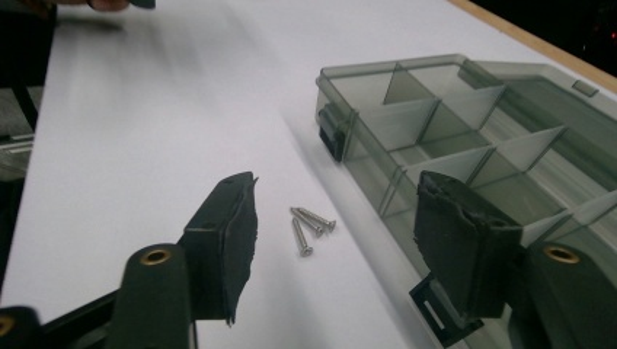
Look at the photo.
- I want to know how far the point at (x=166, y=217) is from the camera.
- 17.3 cm
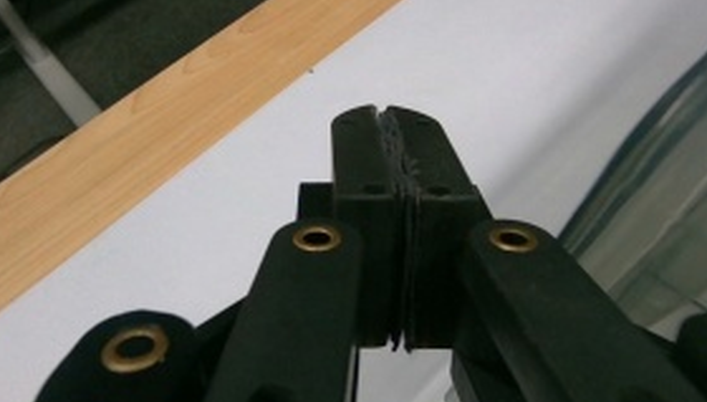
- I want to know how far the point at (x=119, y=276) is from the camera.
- 24.1 cm
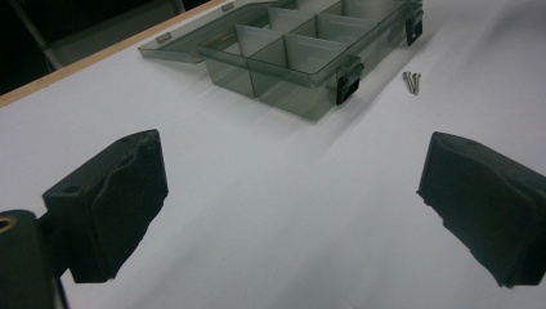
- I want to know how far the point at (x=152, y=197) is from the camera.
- 8.5 cm
